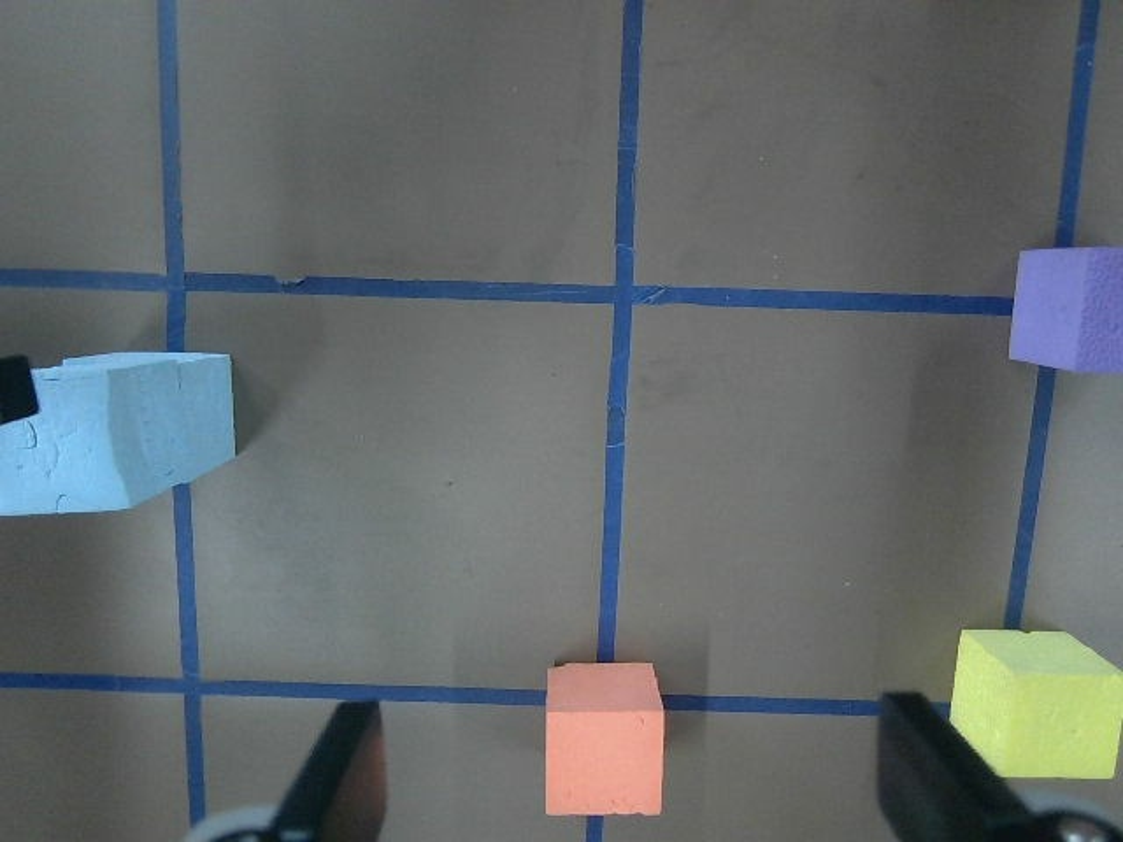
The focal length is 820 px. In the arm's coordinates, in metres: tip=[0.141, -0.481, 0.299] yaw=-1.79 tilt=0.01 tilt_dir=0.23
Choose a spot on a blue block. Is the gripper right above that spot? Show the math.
Blue block: pixel (127, 428)
Going straight down, the gripper lands at: (590, 469)
Offset right in the image ≈ -0.200 m
Offset up in the image ≈ 0.039 m
Image right, in the arm's axes = (cos(yaw), sin(yaw)) = (cos(-1.79), sin(-1.79)) = (-0.217, -0.976)
Image up, in the arm's axes = (-sin(yaw), cos(yaw)) = (0.976, -0.217)
Move = offset right * image right + offset up * image up = -0.200 * (-0.217, -0.976) + 0.039 * (0.976, -0.217) = (0.081, 0.187) m
Goal = tip + move = (0.141, -0.481) + (0.081, 0.187) = (0.222, -0.294) m
Length of the move = sqrt(0.081^2 + 0.187^2) = 0.204 m
Lined up (within 0.02 m)? 0.204 >= 0.02, so no
